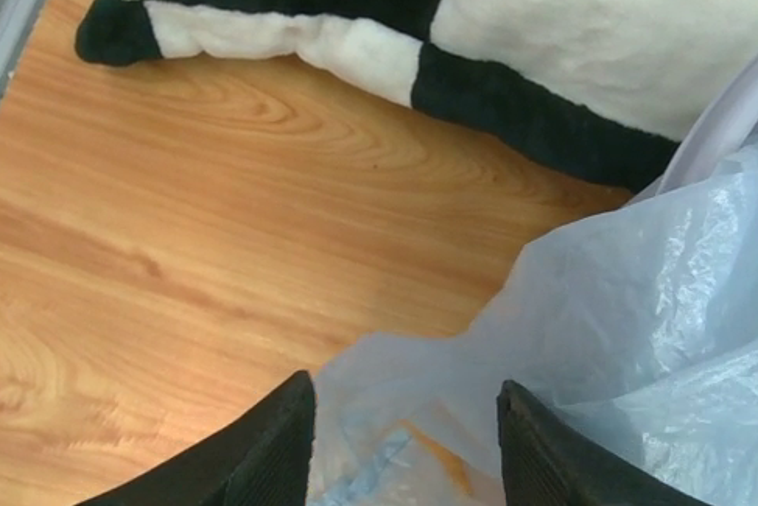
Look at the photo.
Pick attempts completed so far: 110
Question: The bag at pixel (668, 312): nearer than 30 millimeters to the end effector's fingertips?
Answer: no

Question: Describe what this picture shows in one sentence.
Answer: Two dark gripper fingers reach over a translucent plastic bag on a wood-grain surface, with a soft black and white plush item at the top.

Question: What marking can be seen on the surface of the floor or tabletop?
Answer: It has a wavy wood-grain pattern.

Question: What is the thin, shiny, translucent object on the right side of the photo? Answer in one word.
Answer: Bag

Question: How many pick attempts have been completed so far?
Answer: 110 pick attempts

